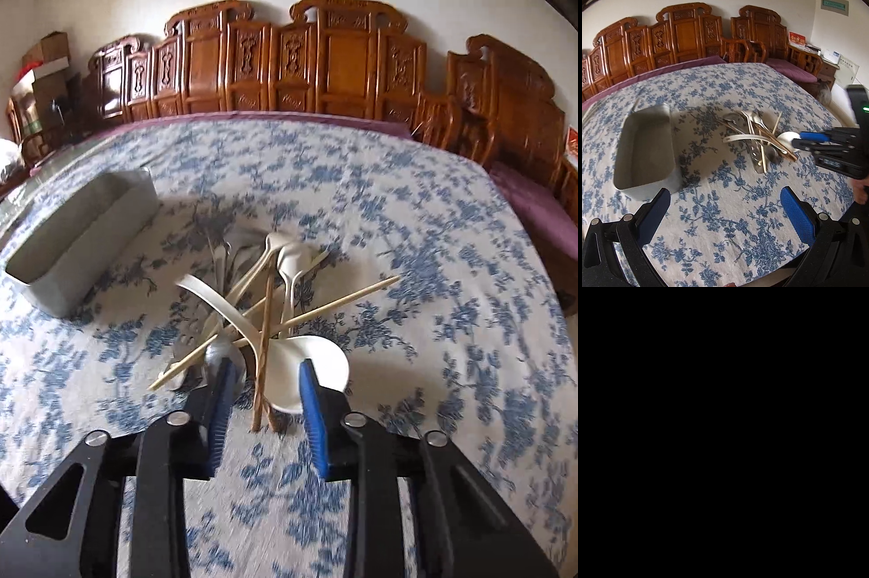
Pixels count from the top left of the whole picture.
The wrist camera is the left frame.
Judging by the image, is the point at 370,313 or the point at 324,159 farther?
the point at 324,159

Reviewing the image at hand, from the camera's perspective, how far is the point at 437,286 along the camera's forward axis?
0.784 feet

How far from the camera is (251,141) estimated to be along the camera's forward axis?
48.2cm

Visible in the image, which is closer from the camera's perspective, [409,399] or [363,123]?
[409,399]

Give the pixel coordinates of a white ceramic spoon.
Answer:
[313,355]

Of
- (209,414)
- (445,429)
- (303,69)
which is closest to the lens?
(209,414)

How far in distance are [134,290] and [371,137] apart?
554 millimetres

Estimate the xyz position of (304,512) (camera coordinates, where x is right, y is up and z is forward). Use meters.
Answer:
(0.012, -0.131, 0.122)

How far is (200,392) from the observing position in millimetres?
89

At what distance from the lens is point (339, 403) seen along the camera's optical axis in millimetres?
89

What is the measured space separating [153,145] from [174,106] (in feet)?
3.205

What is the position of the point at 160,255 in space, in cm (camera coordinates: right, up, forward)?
(-13.3, 3.6, 26.2)

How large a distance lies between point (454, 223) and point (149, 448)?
38.9 centimetres

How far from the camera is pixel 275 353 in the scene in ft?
0.562

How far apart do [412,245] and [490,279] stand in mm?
103

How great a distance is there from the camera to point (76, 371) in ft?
0.565

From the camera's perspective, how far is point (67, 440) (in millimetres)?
133

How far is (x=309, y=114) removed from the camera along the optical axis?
1017 millimetres
